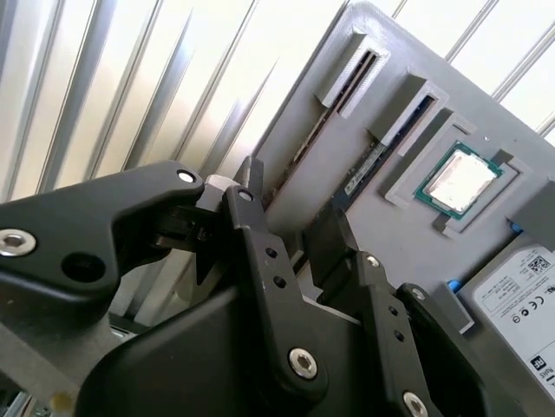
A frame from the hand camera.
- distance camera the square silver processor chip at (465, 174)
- 0.192 meters
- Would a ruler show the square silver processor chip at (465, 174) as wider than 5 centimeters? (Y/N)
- N
